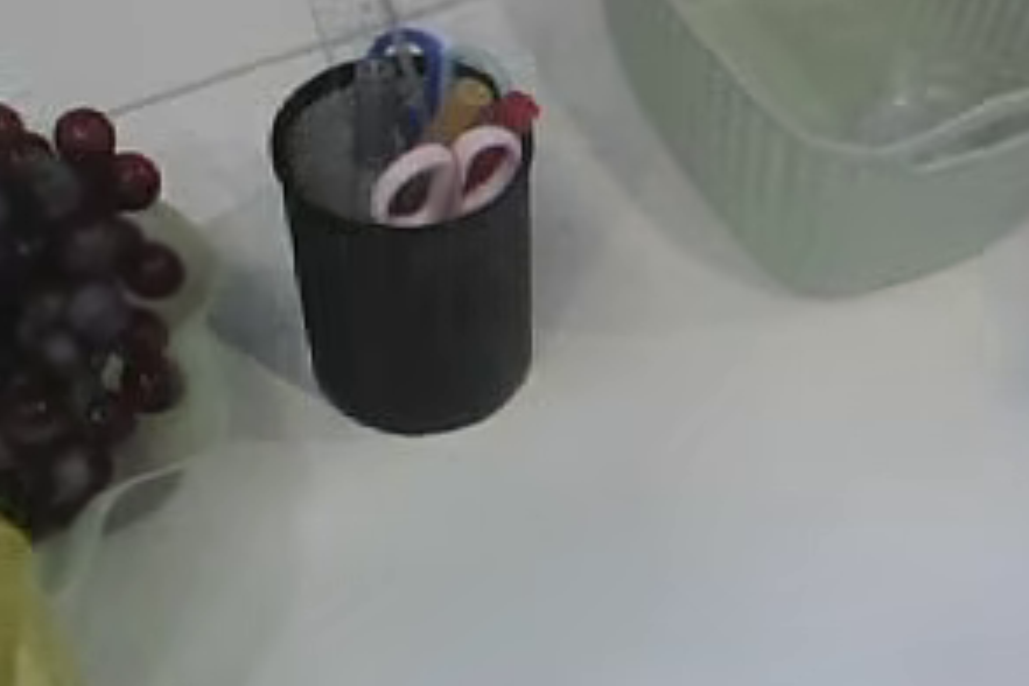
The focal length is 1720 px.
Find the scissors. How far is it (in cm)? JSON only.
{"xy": [460, 173], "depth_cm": 53.7}
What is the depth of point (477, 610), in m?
0.570
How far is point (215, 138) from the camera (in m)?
0.690
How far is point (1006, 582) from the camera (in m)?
0.596
